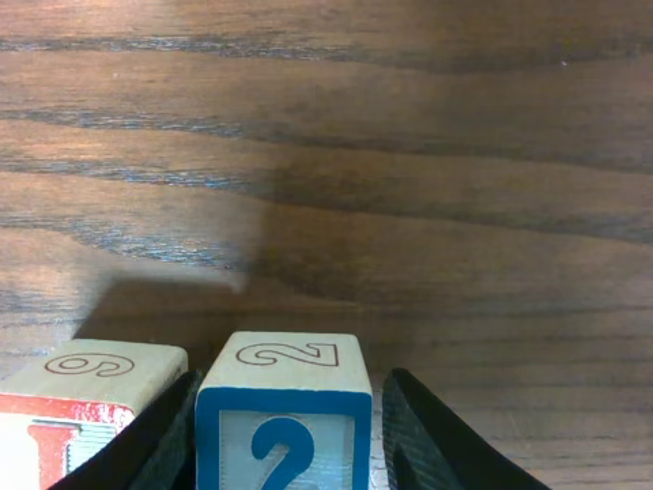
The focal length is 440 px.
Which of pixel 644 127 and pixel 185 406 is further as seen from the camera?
pixel 644 127

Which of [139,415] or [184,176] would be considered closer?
[139,415]

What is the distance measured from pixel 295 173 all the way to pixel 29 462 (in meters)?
0.075

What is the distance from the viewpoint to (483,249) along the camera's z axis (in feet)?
0.332

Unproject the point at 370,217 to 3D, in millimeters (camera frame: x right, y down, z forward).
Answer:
(10, -6, 100)

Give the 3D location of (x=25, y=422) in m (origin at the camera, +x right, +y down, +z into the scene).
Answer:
(-0.053, 0.031, 0.072)

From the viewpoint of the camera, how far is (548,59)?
9.7cm

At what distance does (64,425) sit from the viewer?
0.238 feet

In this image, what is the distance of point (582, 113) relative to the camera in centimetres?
9.9

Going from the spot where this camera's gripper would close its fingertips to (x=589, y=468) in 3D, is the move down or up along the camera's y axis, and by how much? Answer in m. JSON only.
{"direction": "down", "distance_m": 0.017}

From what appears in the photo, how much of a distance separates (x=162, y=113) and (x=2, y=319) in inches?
2.51

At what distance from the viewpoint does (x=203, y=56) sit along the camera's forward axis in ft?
0.313

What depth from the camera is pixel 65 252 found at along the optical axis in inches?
3.91

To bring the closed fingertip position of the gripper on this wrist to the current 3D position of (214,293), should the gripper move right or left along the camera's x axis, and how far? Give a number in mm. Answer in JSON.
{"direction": "left", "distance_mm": 18}

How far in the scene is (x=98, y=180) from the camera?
98mm

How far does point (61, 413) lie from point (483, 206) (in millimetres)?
93

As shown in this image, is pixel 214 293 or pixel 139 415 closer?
pixel 139 415

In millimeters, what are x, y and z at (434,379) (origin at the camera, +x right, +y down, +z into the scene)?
(25, 31, 104)

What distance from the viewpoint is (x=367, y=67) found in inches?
3.80

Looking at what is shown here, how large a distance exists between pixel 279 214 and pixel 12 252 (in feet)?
0.213

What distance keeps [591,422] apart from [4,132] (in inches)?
5.95

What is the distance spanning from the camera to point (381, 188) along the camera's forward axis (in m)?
0.099

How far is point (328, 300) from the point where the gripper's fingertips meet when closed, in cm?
2.5

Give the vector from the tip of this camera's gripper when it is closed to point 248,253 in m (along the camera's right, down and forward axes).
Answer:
(-0.010, -0.032, 0.006)
